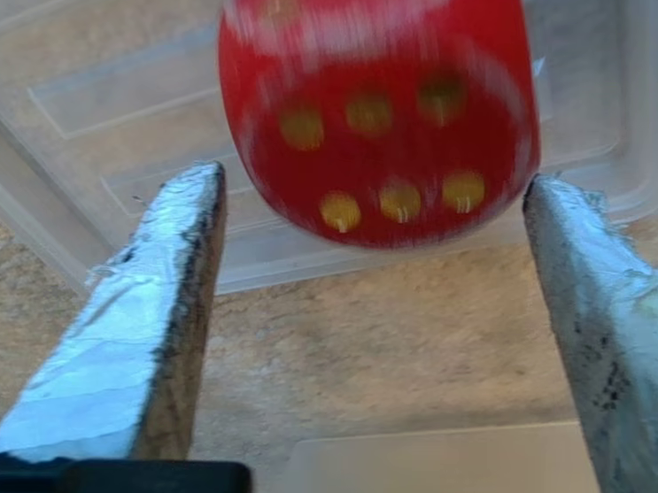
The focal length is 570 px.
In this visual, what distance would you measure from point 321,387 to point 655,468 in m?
0.19

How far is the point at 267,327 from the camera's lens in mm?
227

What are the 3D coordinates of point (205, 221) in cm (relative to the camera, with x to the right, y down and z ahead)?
(-2.2, -0.5, 10.2)

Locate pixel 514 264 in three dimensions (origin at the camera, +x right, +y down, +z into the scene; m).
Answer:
(0.059, 0.005, 0.185)

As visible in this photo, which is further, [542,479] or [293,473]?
[293,473]

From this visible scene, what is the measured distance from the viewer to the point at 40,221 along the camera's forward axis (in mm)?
183

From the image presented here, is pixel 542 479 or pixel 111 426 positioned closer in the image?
pixel 111 426

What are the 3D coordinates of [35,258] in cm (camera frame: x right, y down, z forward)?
(-10.6, 0.4, 20.9)

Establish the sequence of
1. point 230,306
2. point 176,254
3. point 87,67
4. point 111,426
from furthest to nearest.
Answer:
1. point 230,306
2. point 87,67
3. point 176,254
4. point 111,426

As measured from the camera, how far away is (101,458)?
0.06 meters

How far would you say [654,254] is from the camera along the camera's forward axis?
175mm

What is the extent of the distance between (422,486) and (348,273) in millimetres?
123

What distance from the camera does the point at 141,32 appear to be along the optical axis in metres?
0.13

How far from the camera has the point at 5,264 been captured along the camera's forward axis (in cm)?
21.3

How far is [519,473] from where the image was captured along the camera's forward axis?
25.0 cm

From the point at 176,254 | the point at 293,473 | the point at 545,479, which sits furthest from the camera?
the point at 293,473

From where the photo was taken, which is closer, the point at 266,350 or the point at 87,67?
the point at 87,67

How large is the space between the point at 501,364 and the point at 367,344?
5.4 cm

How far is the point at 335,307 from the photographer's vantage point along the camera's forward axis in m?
0.21

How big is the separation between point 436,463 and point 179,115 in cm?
19.8

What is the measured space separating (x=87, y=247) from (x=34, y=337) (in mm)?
88

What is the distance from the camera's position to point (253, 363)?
248 millimetres

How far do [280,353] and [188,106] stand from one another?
124mm
